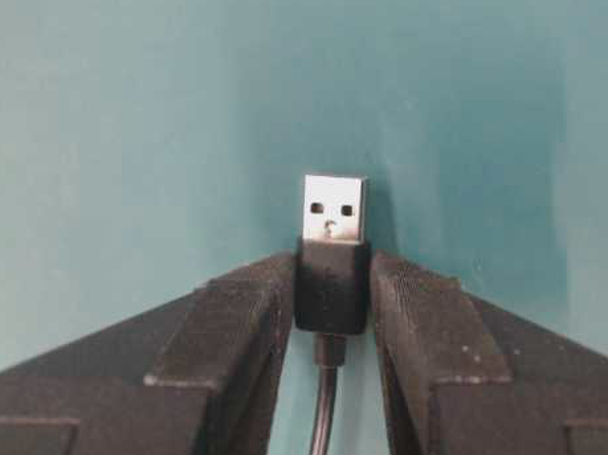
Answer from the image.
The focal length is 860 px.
Say the depth of the USB at (337, 209). Answer in centimeters. Roughly is fine. Leave out the unit.
Answer:
16
Looking at this photo, what's the depth of the surface at (439, 228) (centimeters)? Roughly is fine. Leave out the unit.
Answer:
16
How far is it from the USB at (337, 209) over to the surface at (439, 228) (centimeters)? Roughly is fine. Leave out the unit.
Answer:
2
Distance from camera to the surface at (254, 204): does it exceed 11 centimetres?
Answer:
Yep
How far is the surface at (142, 25) from where the picture was taken (centimeters)? Roughly is fine. Leave out the unit.
Answer:
16
Give the depth of the surface at (129, 173) relative to the camera. Answer in centimeters. Roughly is fine. Leave out the unit.
Answer:
16
